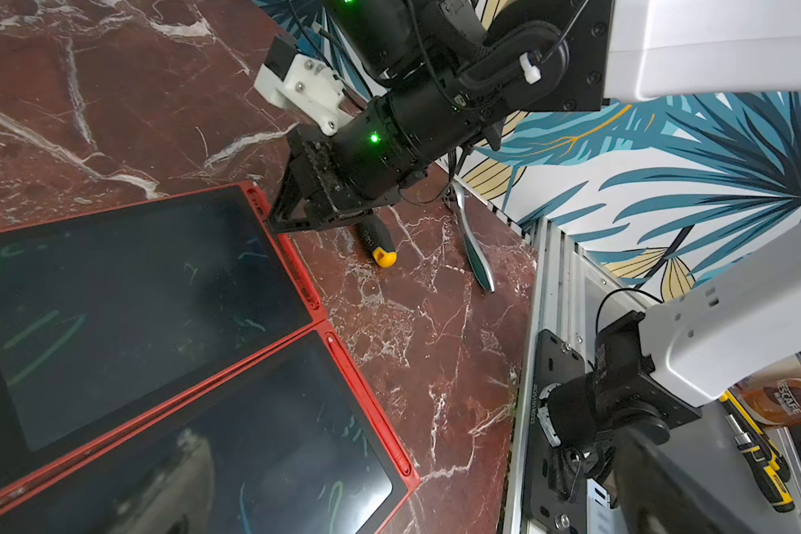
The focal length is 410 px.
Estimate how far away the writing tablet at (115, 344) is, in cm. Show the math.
True span ≈ 14.1 cm
Edges: (64, 219), (145, 417)
Span in the image = √((145 - 64)² + (417 - 219)²) = 214 px
Depth = focal length × true span / span in the image = 410 × 14.1 / 214 = 27.0 cm
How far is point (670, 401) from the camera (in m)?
0.323
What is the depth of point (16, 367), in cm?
23.2
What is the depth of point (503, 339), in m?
0.470
